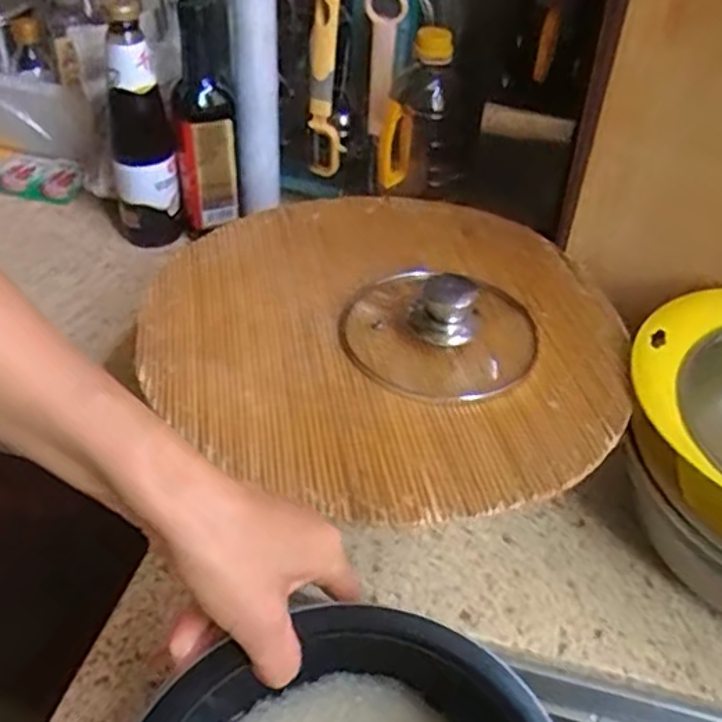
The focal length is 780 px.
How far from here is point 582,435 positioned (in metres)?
0.51

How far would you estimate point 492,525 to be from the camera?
593 millimetres

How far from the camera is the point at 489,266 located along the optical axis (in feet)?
2.14

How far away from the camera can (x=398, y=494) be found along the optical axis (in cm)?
46.3

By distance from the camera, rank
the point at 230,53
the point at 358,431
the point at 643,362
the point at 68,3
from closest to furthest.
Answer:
1. the point at 358,431
2. the point at 643,362
3. the point at 230,53
4. the point at 68,3

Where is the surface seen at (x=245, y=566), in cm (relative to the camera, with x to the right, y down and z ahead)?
(-5.2, 9.4, 35.8)

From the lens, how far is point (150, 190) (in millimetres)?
812

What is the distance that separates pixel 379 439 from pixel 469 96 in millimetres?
489

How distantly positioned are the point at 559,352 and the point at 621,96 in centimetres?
22.6

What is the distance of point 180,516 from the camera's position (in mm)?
353

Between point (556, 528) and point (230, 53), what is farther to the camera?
point (230, 53)

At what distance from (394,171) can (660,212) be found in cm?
26.8

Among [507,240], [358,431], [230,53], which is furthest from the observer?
[230,53]

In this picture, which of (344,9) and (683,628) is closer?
(683,628)

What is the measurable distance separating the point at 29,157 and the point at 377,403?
2.113 feet

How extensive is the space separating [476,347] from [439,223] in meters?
0.17

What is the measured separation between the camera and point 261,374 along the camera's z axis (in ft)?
1.76

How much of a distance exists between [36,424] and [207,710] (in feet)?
0.74

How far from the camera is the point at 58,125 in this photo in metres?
0.92

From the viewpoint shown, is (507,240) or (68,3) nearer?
(507,240)

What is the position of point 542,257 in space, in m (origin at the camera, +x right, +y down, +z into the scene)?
(0.156, -0.089, 0.661)

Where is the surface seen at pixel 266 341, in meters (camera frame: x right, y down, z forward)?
(-0.068, -0.014, 0.565)

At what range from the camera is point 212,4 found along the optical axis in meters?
0.77
